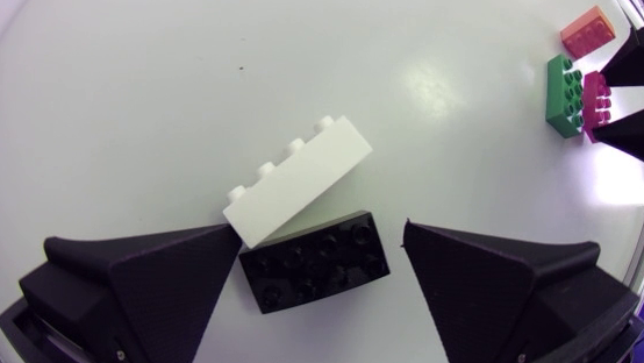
How far away from the viewer does point (142, 65) sit? Roughly is fine. Answer in a sentence.

From where the picture was taken, point (142, 65) is about 0.13 meters away.

Let me know the depth of the black brick at (314, 260). Roughly is fine. Answer in a sentence.

The distance from the camera to the black brick at (314, 260) is 0.11 meters.

Looking at this photo, what's the depth of point (257, 324)? Roughly is fine. Answer in a sentence.

Measured from the camera, point (257, 324) is 0.13 meters away.

quick q: point (452, 213) under 0.2 meters from the cam? (yes/no)

yes

Say the depth of point (209, 159). Roughly is fine. Answer in a sentence.

Point (209, 159) is at a depth of 0.13 meters.

Point (496, 156) closer than 0.3 meters to the lens? (yes/no)

yes

Need depth of point (94, 179) from the camera. Roughly is fine. Answer in a sentence.

Relative to the camera, point (94, 179) sits at a depth of 0.13 meters.

How far from the camera would you say point (145, 205) is? Roughly is fine. Answer in a sentence.

Looking through the camera, point (145, 205) is about 0.13 meters away.

